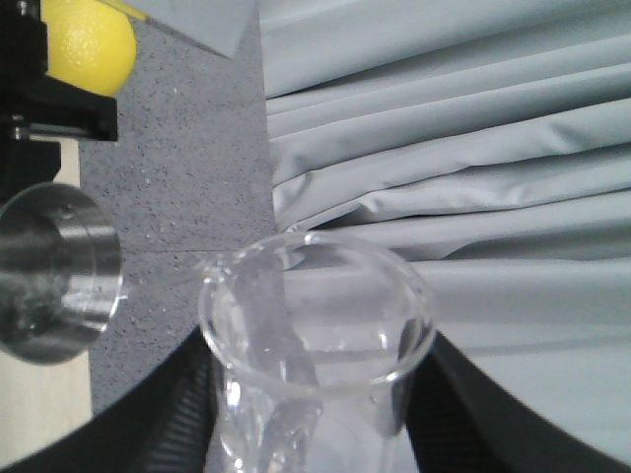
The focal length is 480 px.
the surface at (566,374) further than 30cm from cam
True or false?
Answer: True.
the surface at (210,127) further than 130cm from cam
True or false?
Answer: False.
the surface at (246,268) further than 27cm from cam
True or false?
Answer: False.
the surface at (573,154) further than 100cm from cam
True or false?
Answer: False.
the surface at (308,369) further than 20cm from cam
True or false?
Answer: False.
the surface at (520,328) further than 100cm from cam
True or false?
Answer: False.
